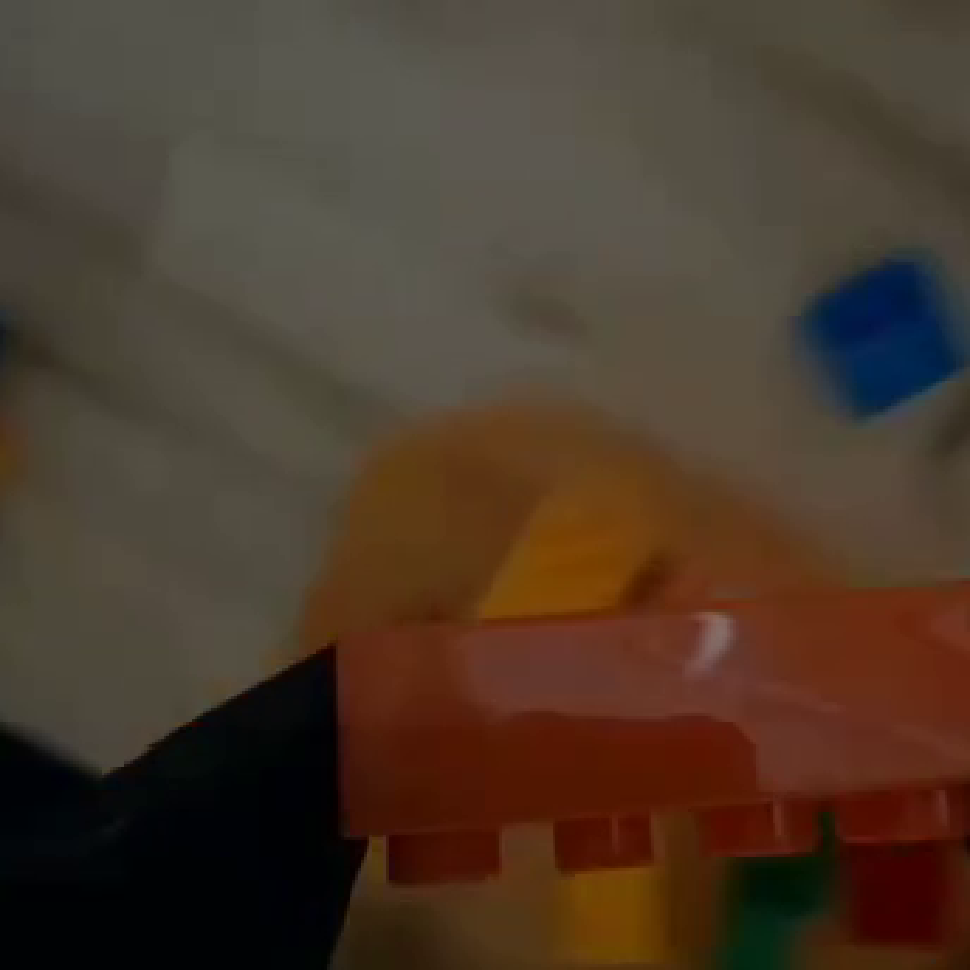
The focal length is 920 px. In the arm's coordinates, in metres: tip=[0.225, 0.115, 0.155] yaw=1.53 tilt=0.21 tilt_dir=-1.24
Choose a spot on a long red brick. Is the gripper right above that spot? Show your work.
Long red brick: pixel (675, 720)
Spot straight below the gripper: (672, 666)
Gap right in the picture ≈ 0.003 m
Gap up in the picture ≈ 0.010 m, ignoring height (the point only appears below the landing spot because of the viewpoint)
Picture right, in the arm's axes = (cos(yaw), sin(yaw)) = (cos(1.53), sin(1.53)) = (0.041, 0.999)
Picture up, in the arm's axes = (-sin(yaw), cos(yaw)) = (-0.999, 0.041)
Move = gap right · picture right + gap up · picture up = 0.003 · (0.041, 0.999) + 0.010 · (-0.999, 0.041) = (-0.010, 0.003) m
New position = tip + move = (0.225, 0.115) + (-0.010, 0.003) = (0.215, 0.118) m
Distance to move = √((-0.010)² + 0.003²) = 0.010 m
Lined up (within 0.02 m)? 0.010 < 0.02, so yes
